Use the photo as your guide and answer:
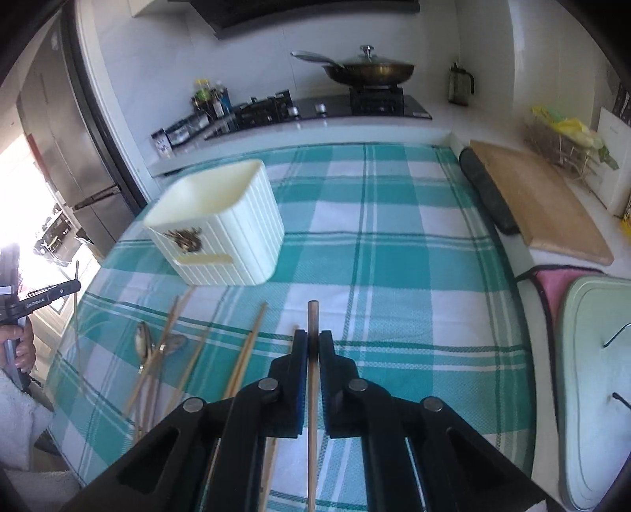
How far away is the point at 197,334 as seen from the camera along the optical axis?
0.933 feet

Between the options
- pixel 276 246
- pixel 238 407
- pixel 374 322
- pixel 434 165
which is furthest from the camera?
pixel 434 165

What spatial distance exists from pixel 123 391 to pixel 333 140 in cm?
69.1

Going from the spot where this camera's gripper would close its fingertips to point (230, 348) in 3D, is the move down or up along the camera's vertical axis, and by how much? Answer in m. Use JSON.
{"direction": "down", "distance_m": 0.054}

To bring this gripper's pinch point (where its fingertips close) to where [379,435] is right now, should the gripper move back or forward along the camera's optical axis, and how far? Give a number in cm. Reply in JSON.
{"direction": "back", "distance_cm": 7.8}

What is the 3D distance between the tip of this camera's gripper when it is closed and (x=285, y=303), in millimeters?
170

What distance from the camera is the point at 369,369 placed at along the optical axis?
8.89 inches

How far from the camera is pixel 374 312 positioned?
265mm

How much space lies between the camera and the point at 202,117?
32.89 inches

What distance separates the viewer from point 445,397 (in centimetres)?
18.7

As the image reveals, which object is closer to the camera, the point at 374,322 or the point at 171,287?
the point at 374,322

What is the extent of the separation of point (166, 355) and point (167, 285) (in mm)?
130

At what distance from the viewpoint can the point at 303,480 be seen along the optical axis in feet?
0.532

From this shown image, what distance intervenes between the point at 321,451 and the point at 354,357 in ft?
0.336

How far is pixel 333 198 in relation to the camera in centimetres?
41.8

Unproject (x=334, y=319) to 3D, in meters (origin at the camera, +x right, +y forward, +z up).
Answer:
(0.026, 0.269, -0.053)

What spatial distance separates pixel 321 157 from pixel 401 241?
328 millimetres

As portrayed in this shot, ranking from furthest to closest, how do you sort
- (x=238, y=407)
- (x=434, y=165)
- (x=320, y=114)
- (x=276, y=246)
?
(x=320, y=114), (x=434, y=165), (x=276, y=246), (x=238, y=407)

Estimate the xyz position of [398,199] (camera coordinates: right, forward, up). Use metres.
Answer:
(0.151, 0.389, 0.128)

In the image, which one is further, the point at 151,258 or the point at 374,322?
the point at 151,258

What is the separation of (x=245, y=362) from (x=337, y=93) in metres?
1.137

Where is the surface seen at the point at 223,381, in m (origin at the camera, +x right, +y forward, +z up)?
(-0.099, 0.240, -0.122)

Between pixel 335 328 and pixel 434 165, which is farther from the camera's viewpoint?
pixel 434 165

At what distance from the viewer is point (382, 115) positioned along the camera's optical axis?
0.562m

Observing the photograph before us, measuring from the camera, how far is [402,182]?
419 mm

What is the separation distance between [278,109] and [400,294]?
80.6 centimetres

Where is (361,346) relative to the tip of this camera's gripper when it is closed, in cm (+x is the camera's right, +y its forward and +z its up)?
(5.1, 11.3, -4.2)
